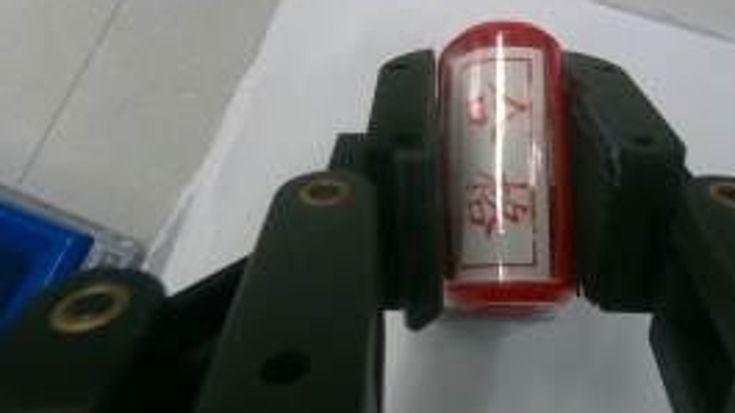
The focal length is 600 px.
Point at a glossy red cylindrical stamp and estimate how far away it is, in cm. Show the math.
Location: (500, 90)
Edge pixels: (499, 22), (510, 311)
Span in pixels = sqrt((510 - 499)^2 + (311 - 22)^2) = 289 px
Physical span: about 5.0 cm
Distance from the camera = focal length * physical span / span in pixels = 600 * 5.0 / 289 = 10.4 cm
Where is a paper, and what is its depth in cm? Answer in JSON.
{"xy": [531, 411], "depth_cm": 12.0}
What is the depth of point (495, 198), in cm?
9.8
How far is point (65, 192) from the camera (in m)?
0.131
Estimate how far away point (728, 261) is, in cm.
6.7
